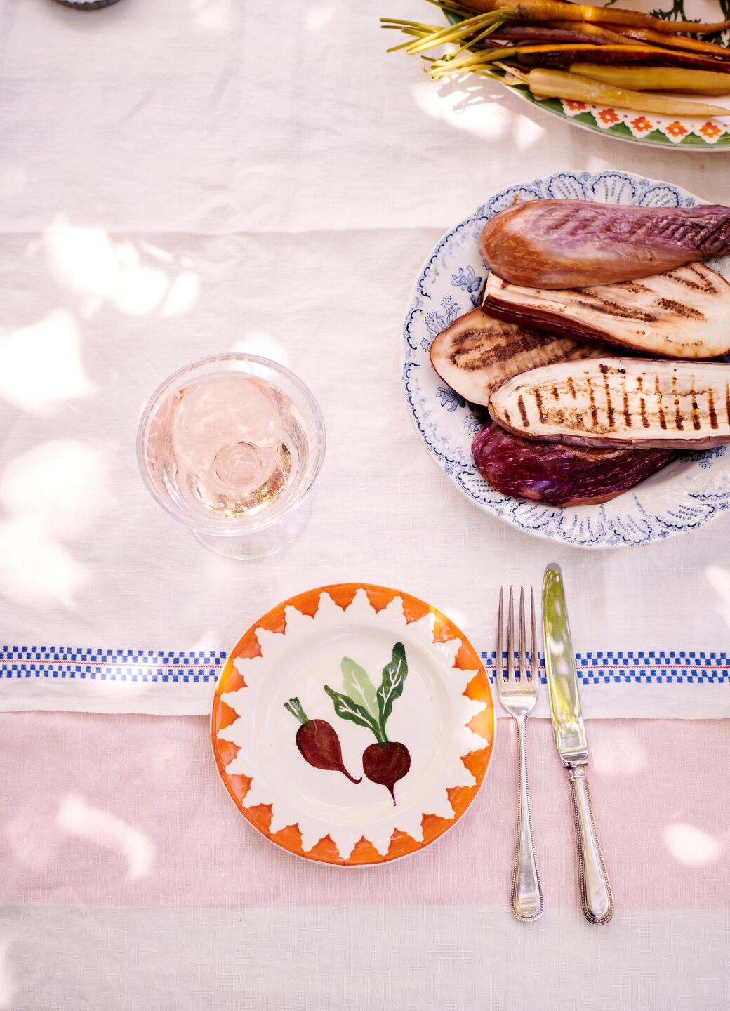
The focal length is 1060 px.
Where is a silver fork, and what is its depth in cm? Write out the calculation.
Pixel: (519, 711)
Edges: (509, 590), (528, 920)
Span in pixels = sqrt((528 - 509)**2 + (920 - 590)**2) = 331 px
Actual span ~ 19.0 cm
Distance from the camera = focal length * actual span / span in pixels = 1060 * 19.0 / 331 = 60.8 cm
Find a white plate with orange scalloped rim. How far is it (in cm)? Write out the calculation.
Pixel: (353, 725)
Edges: (227, 788), (480, 661)
Span in pixels = sqrt((480 - 227)**2 + (788 - 661)**2) = 283 px
Actual span ~ 16.3 cm
Distance from the camera = focal length * actual span / span in pixels = 1060 * 16.3 / 283 = 61.1 cm
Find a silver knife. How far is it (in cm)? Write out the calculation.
Pixel: (573, 746)
Edges: (548, 567), (599, 922)
Span in pixels = sqrt((599 - 548)**2 + (922 - 567)**2) = 359 px
Actual span ~ 21.0 cm
Distance from the camera = focal length * actual span / span in pixels = 1060 * 21.0 / 359 = 62.0 cm
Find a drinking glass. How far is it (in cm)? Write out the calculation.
Pixel: (234, 453)
Edges: (208, 358), (262, 556)
Span in pixels = sqrt((262 - 208)**2 + (556 - 358)**2) = 205 px
Actual span ~ 12.3 cm
Distance from the camera = focal length * actual span / span in pixels = 1060 * 12.3 / 205 = 63.6 cm
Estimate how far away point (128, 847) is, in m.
0.625
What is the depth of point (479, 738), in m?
0.600
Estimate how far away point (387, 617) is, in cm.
61.6
